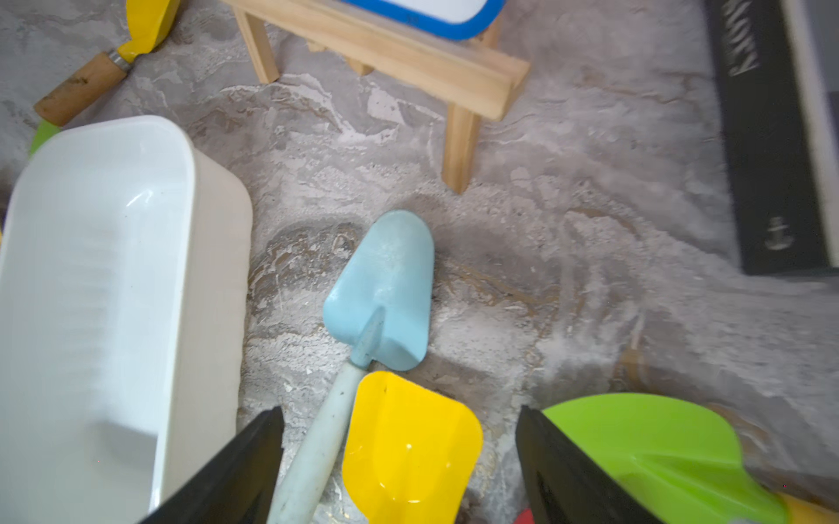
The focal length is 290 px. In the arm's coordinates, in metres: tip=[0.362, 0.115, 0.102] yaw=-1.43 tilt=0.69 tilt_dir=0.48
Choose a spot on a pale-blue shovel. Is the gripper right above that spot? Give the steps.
Pale-blue shovel: at (385, 291)
Spot straight below the gripper: (443, 372)
Error right in the image ≈ -0.036 m
Error up in the image ≈ 0.047 m
Image right, in the arm's axes = (cos(yaw), sin(yaw)) = (cos(-1.43), sin(-1.43)) = (0.140, -0.990)
Image up, in the arm's axes = (-sin(yaw), cos(yaw)) = (0.990, 0.140)
Move = error right × image right + error up × image up = -0.036 × (0.140, -0.990) + 0.047 × (0.990, 0.140) = (0.041, 0.042) m
Goal = tip + move = (0.362, 0.115) + (0.041, 0.042) = (0.403, 0.157) m
Length of the move = √(0.041² + 0.042²) = 0.059 m
Lined up (within 0.02 m)? 0.059 ≥ 0.02, so no
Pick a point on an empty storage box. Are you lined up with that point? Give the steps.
Empty storage box: at (222, 281)
Spot straight below the gripper: (443, 372)
Error right in the image ≈ -0.134 m
Error up in the image ≈ 0.051 m
Image right, in the arm's axes = (cos(yaw), sin(yaw)) = (cos(-1.43), sin(-1.43)) = (0.140, -0.990)
Image up, in the arm's axes = (-sin(yaw), cos(yaw)) = (0.990, 0.140)
Move = error right × image right + error up × image up = -0.134 × (0.140, -0.990) + 0.051 × (0.990, 0.140) = (0.032, 0.140) m
Goal = tip + move = (0.362, 0.115) + (0.032, 0.140) = (0.394, 0.255) m
Length of the move = √(0.032² + 0.140²) = 0.144 m
Lined up (within 0.02 m)? 0.144 ≥ 0.02, so no
